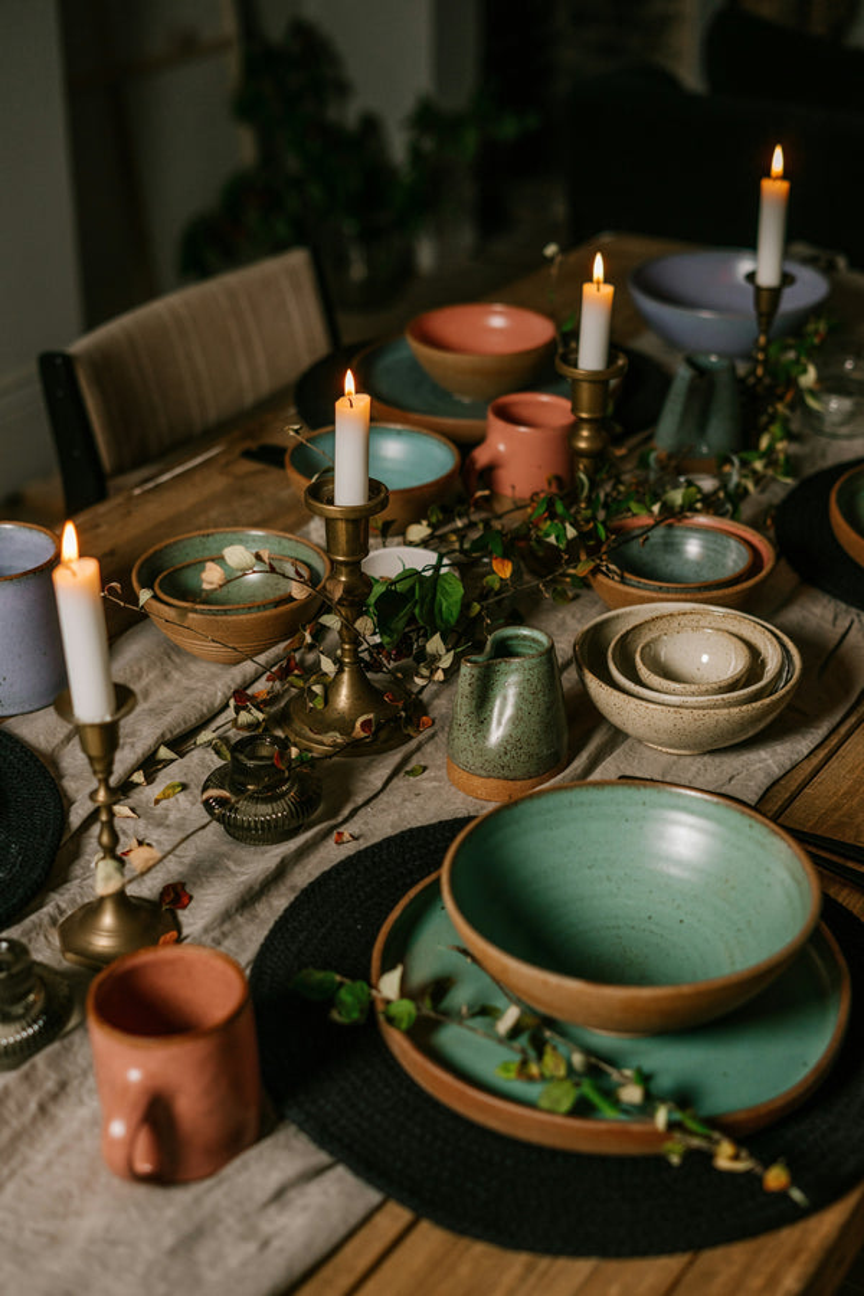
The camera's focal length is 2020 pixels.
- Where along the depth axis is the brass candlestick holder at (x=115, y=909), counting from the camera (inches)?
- It's roughly 45.1 inches from the lens.
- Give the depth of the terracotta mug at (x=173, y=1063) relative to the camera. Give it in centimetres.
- Approximately 97.6 centimetres.
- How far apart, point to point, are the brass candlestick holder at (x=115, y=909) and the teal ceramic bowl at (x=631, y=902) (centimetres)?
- Approximately 29.3 centimetres.
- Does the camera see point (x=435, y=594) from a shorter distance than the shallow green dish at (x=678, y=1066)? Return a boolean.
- false
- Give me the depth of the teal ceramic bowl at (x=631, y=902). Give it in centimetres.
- 114.9 centimetres, roughly.
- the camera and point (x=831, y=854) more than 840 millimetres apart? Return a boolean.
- true
